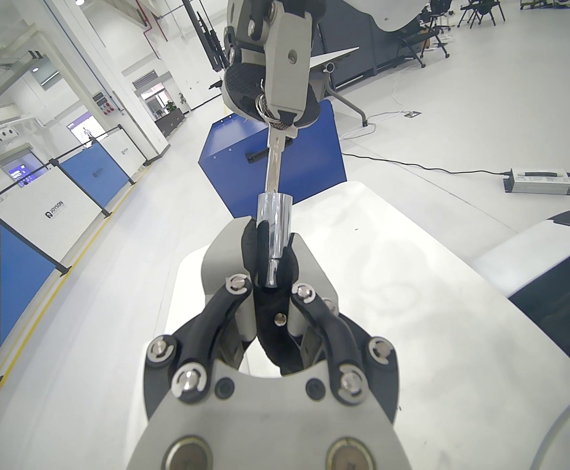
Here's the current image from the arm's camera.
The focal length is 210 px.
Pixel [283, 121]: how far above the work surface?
about 31.9 centimeters

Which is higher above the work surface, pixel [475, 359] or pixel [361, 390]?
pixel [361, 390]

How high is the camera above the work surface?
about 34.5 centimeters

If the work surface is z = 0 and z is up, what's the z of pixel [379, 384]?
about 26.5 centimeters

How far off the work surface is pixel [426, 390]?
about 0.0 centimeters

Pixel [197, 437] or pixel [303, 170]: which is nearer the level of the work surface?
pixel [303, 170]

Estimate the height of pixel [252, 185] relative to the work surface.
about 8.6 centimeters

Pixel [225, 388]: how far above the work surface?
about 28.3 centimeters

